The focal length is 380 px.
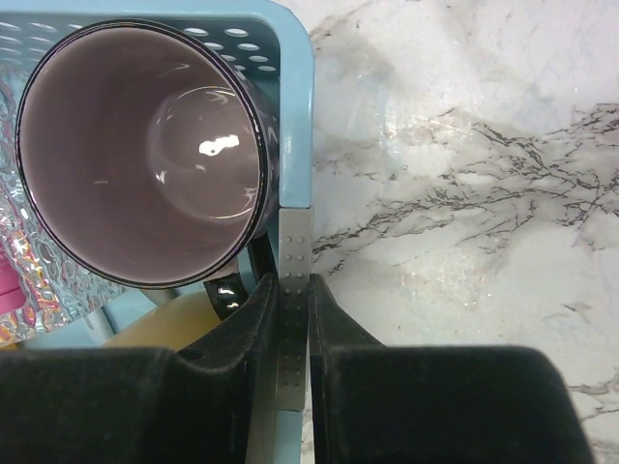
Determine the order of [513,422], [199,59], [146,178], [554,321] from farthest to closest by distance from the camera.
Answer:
[554,321]
[146,178]
[199,59]
[513,422]

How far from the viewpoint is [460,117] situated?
19.5cm

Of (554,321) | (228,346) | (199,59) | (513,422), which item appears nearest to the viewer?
(513,422)

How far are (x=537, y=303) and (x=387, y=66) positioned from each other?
0.15m

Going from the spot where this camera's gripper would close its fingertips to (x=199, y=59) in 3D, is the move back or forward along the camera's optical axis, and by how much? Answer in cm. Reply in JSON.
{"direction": "back", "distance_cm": 1.9}

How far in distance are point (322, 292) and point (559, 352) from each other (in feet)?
0.57

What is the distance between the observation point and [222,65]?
11.7cm

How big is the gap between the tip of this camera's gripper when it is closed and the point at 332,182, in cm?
7.8

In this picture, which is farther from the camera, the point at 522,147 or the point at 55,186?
the point at 522,147

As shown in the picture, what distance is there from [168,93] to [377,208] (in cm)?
11.8

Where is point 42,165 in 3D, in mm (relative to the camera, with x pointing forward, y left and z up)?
(134, 97, 25)

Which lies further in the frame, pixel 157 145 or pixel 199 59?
pixel 157 145

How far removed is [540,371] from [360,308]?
192 mm

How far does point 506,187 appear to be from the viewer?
20.0 centimetres

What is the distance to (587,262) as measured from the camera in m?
0.20

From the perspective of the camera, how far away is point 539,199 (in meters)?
0.20

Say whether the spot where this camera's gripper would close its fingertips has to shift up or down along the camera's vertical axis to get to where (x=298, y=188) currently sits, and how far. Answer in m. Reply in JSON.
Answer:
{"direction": "up", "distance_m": 0.034}

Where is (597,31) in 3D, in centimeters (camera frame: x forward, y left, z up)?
(18.1, -13.7, 9.8)

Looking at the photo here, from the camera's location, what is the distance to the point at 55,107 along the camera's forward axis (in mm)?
133

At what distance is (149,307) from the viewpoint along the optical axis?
0.776 feet

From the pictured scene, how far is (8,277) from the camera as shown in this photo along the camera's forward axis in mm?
212

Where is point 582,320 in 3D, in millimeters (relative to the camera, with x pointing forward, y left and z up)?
(209, -151, -48)

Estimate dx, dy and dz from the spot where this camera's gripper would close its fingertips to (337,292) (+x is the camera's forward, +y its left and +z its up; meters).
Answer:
(0.072, -0.020, -0.014)

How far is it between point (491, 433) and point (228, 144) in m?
0.17

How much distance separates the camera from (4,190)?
21.4cm

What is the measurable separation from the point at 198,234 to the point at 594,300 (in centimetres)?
21.3

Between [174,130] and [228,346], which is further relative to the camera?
[174,130]
